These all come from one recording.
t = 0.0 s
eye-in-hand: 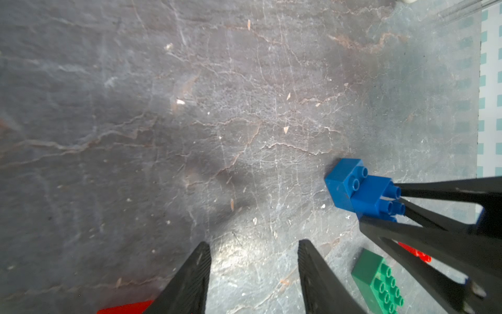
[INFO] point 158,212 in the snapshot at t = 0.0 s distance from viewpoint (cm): 9.3
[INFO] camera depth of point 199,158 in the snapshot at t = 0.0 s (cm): 10.4
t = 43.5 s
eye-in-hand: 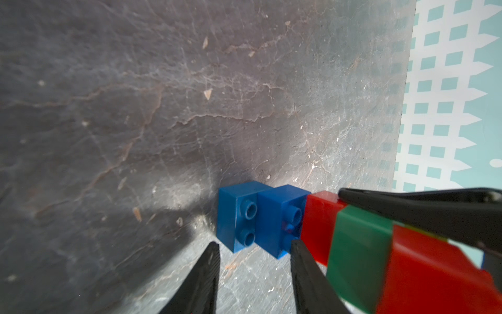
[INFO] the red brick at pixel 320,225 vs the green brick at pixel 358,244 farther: red brick
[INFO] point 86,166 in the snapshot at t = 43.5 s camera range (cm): 6.7
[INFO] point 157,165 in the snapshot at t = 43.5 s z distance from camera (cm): 8.4
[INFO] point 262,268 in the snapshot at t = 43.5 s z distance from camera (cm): 15.1
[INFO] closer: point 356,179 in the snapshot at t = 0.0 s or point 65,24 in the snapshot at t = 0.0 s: point 65,24 in the snapshot at t = 0.0 s
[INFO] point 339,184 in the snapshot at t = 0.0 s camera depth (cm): 14.7
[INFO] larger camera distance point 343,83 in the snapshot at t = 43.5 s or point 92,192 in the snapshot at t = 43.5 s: point 343,83 in the snapshot at t = 43.5 s
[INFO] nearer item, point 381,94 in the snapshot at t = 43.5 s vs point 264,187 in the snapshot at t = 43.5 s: point 264,187 in the snapshot at t = 43.5 s
